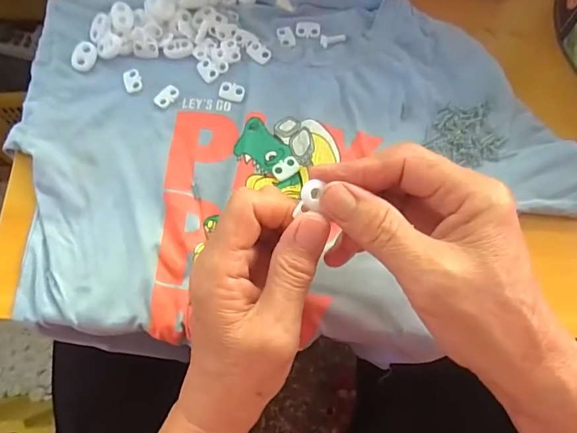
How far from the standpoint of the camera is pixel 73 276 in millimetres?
278

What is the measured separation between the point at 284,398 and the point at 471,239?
0.655m

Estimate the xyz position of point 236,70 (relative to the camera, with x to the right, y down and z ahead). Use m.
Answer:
(-0.039, -0.109, 0.326)

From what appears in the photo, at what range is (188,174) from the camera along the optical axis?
0.986 feet

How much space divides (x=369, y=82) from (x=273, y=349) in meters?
0.214

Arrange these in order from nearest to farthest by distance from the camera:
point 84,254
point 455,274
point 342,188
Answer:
point 455,274, point 342,188, point 84,254

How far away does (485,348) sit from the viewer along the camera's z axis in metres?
0.186

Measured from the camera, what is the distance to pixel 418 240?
0.193m

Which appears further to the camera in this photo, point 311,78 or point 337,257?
point 311,78

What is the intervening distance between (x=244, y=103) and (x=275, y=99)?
23 mm

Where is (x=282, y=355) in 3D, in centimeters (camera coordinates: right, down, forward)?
(-0.3, 6.6, 20.6)

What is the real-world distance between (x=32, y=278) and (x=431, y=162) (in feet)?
0.813

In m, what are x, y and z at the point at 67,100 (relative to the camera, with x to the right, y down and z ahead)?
(-0.159, -0.084, 0.314)

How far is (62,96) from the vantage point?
31.5 cm

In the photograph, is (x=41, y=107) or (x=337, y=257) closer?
(x=337, y=257)

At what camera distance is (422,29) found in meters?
0.335

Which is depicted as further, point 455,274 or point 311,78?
point 311,78

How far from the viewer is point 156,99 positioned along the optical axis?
31.6 cm

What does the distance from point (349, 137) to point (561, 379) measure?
0.193 m

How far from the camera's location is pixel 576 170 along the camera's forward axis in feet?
0.968

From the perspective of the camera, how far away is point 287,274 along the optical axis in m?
0.210

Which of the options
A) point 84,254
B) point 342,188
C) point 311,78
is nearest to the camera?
point 342,188

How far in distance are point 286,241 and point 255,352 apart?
0.179 ft
